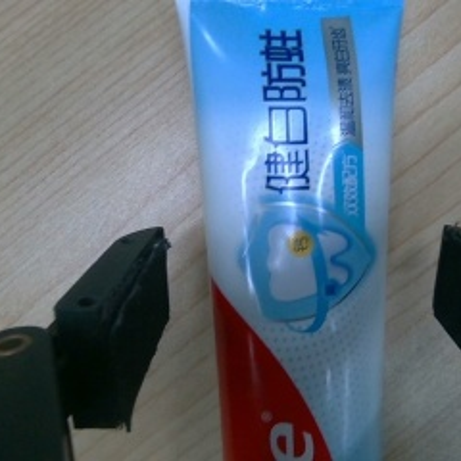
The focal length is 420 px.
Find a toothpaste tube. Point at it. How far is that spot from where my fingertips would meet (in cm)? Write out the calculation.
Where the fingertips would meet: at (293, 258), depth ≈ 11.4 cm
Toothpaste tube: at (292, 58), depth ≈ 10.0 cm
Ahead = object depth - fingertip depth = 10.0 - 11.4 = -1.4 cm
Right of the fingertips ≈ -0.1 cm
Down from the fingertips ≈ -4.9 cm
Distance = sqrt(ahead^2 + right^2 + down^2) = sqrt((-1.4)^2 + (-0.1)^2 + (-4.9)^2) = 5.1 cm
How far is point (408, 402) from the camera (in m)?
0.121
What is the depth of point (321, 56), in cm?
10.0
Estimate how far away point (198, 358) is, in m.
0.123
